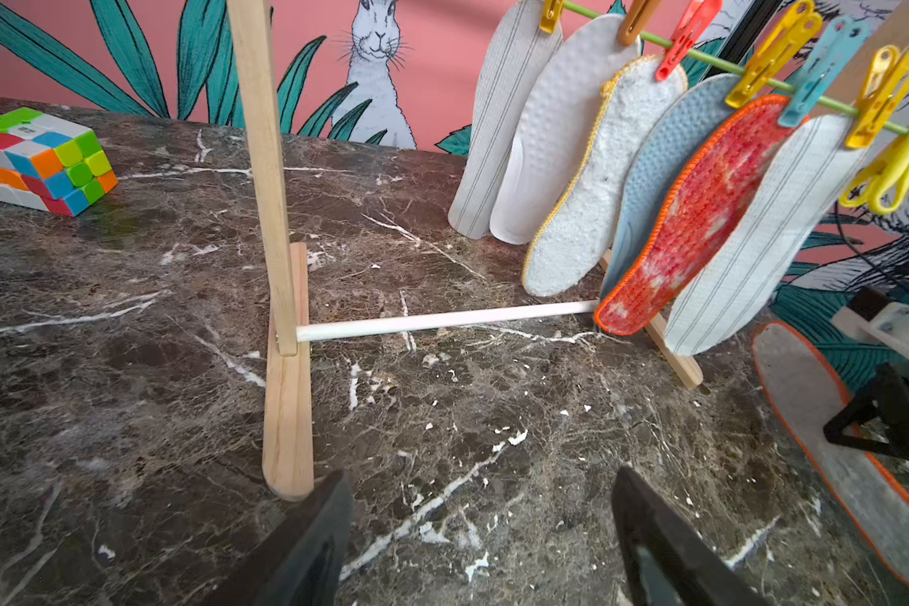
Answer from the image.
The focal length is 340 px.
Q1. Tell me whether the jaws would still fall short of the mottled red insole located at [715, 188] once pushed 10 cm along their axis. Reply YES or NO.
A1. YES

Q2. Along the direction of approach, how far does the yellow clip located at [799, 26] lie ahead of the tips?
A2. 17.1 cm

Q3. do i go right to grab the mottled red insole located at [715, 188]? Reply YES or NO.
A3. YES

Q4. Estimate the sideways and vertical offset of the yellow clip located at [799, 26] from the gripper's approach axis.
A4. right by 18.1 cm, up by 12.6 cm

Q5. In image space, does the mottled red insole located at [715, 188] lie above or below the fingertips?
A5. above

